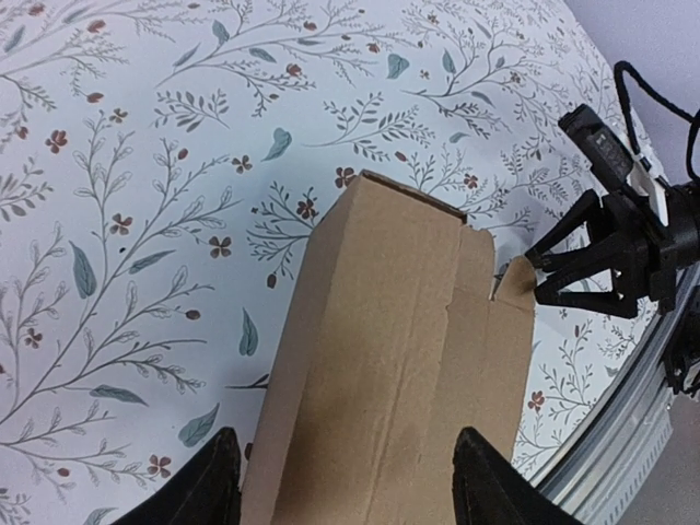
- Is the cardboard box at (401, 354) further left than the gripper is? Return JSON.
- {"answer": false}
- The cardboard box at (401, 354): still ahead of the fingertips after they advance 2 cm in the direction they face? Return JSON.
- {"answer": true}
